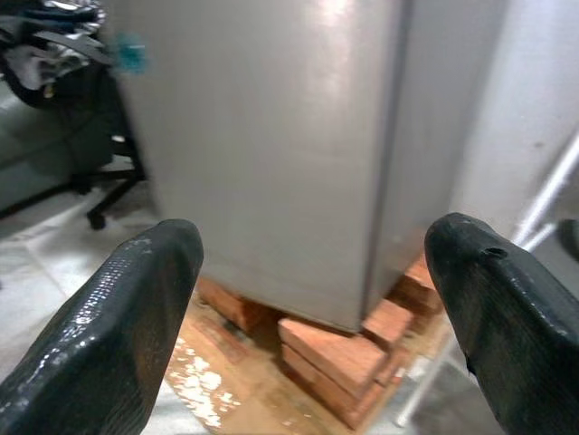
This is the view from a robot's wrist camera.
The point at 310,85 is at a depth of 0.47 meters.
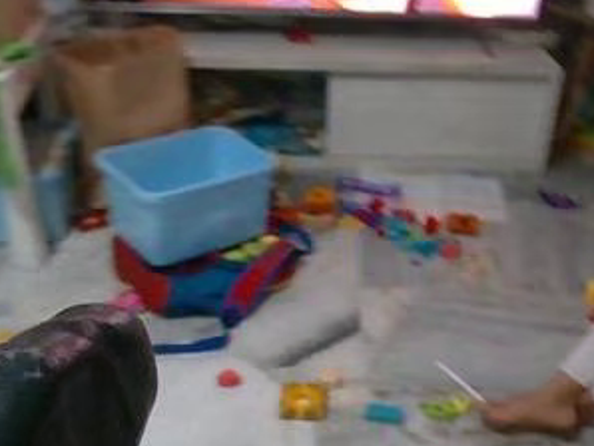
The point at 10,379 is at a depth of 0.07 meters.
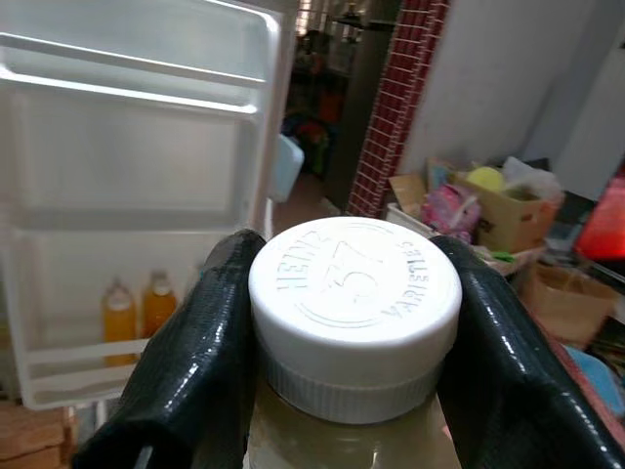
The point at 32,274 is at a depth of 0.62 meters.
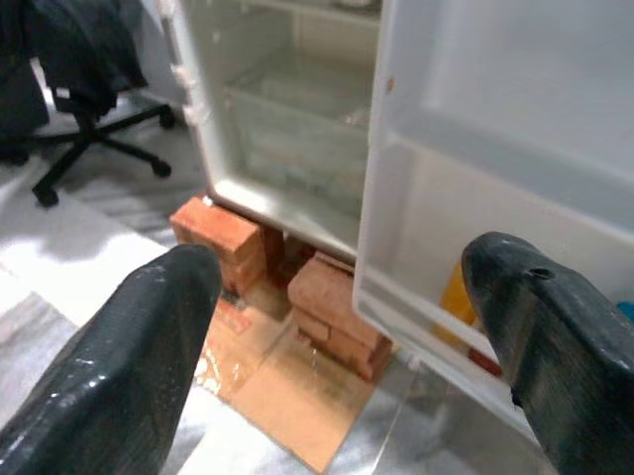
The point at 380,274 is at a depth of 0.56 meters.
